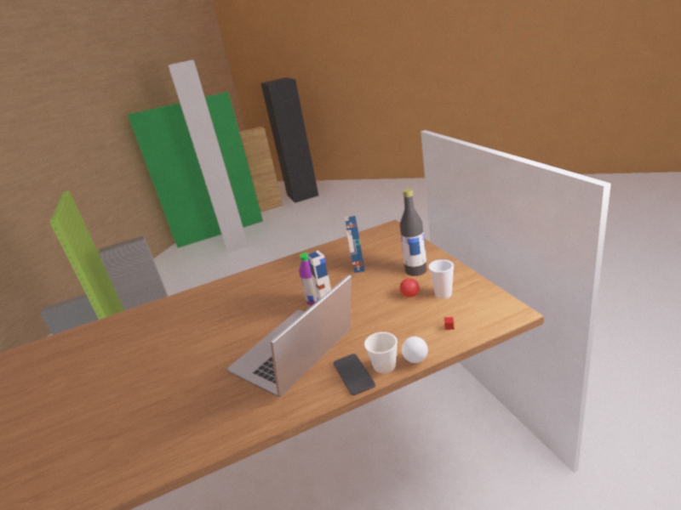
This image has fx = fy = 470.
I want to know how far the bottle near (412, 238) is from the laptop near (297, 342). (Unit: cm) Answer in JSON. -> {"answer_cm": 57}
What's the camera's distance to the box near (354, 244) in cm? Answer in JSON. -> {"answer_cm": 163}
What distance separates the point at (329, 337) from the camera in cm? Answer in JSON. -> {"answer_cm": 131}
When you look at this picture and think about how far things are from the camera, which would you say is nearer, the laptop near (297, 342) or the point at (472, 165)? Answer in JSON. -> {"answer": "laptop near (297, 342)"}
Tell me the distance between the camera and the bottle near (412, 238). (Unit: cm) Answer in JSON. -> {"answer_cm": 153}
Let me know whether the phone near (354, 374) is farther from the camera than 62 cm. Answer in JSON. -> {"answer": true}
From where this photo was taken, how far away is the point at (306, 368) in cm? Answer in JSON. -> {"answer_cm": 125}
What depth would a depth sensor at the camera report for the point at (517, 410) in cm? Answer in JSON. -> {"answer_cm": 194}
